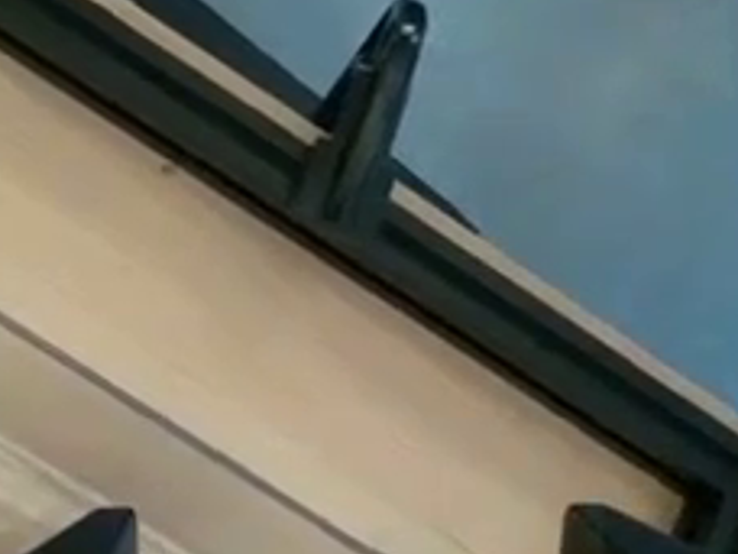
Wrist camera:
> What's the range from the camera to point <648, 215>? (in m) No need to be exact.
1.45 m
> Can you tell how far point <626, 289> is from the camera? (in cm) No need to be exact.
140 cm
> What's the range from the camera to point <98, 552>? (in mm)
89 mm
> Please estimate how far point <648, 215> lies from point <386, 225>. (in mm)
1192 mm
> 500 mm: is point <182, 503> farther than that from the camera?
No
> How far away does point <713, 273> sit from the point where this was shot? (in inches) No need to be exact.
57 in
